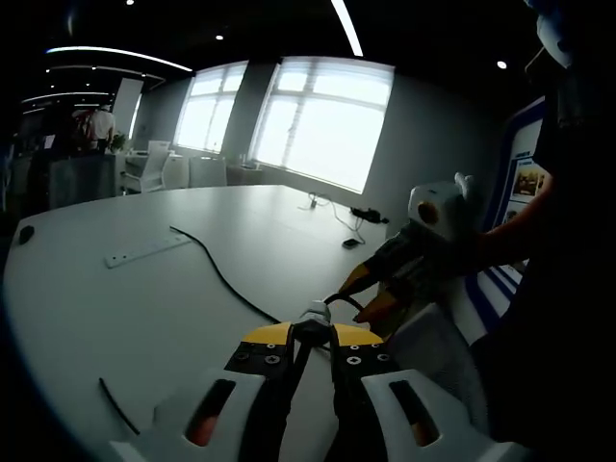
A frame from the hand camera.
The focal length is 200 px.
Which lies at a shorter distance from the camera: pixel column 290, row 285 or pixel column 184, row 119?
Going with pixel column 290, row 285.
what is distance of pixel column 183, row 241 to the camera
Round it.
55 centimetres or so.
Pixel column 351, row 176 is how far from the camera? Round it.
239 centimetres, roughly.
Depth of pixel column 411, row 107 from the viewer? Round it.
Roughly 183 centimetres from the viewpoint.
What distance separates pixel column 444, row 190 from the camera? Round it.
I'd estimate 18 centimetres.
How far away does pixel column 420, row 289 sit from the point where this was shot? Round it.
Looks like 19 centimetres.
How long would a straight line from pixel column 351, row 176 to pixel column 183, row 241 be? Round it.
Just about 217 centimetres.
